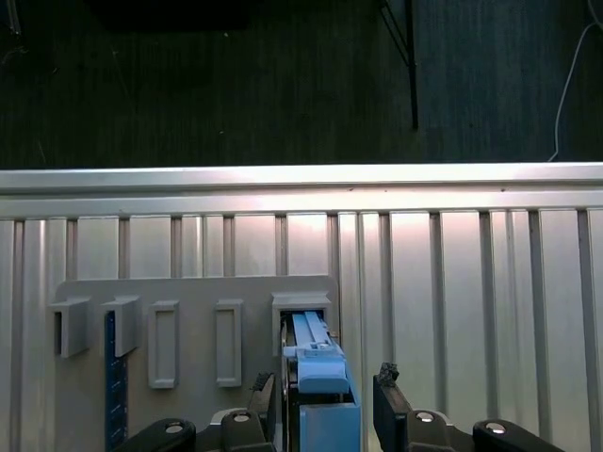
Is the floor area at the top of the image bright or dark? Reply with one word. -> Dark
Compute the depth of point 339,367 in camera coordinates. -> Depth: 12.7 centimeters.
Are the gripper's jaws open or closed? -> The gripper's jaws are open.
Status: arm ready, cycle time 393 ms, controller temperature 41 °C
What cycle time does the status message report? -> The reported cycle time is 393 ms.
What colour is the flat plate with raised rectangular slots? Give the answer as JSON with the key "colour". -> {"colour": "grey"}
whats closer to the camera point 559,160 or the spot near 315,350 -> It looks like the spot near 315,350 is nearer.
